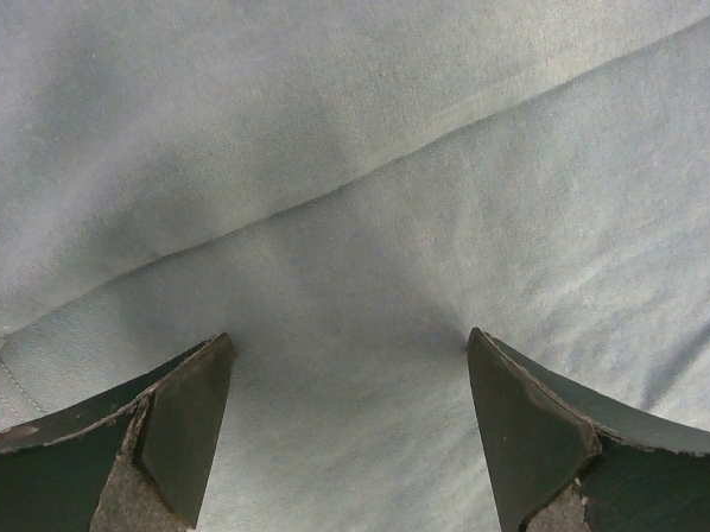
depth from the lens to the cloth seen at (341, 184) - 14.4 centimeters.
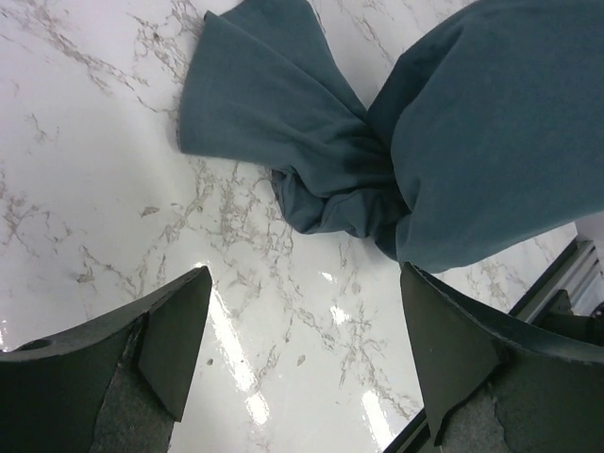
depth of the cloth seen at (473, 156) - 26.3 centimeters.
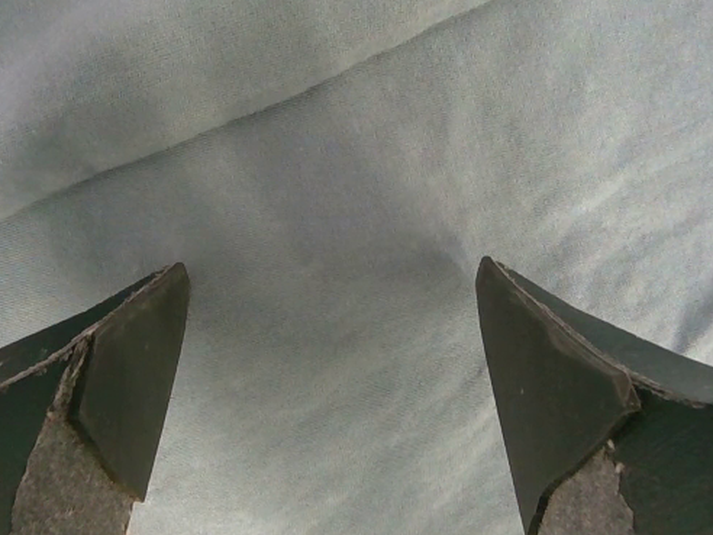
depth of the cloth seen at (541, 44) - 15.2 centimeters.
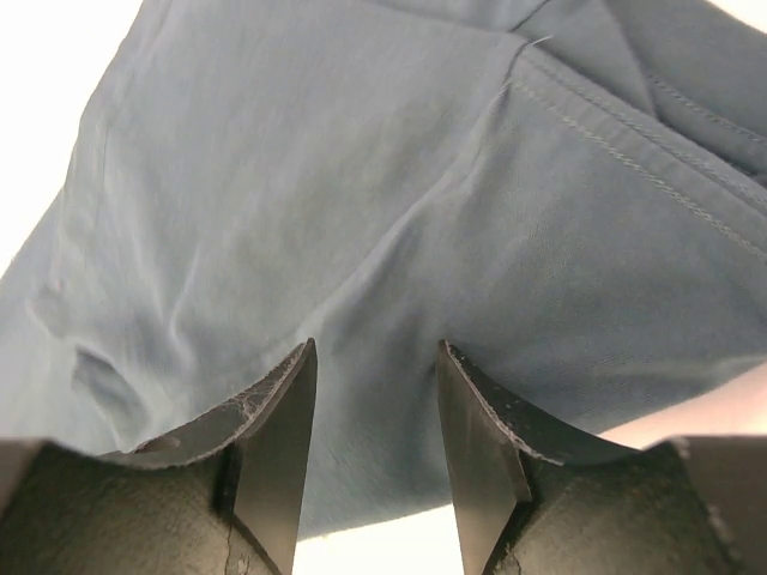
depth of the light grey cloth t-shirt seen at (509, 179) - 13.6 centimeters.
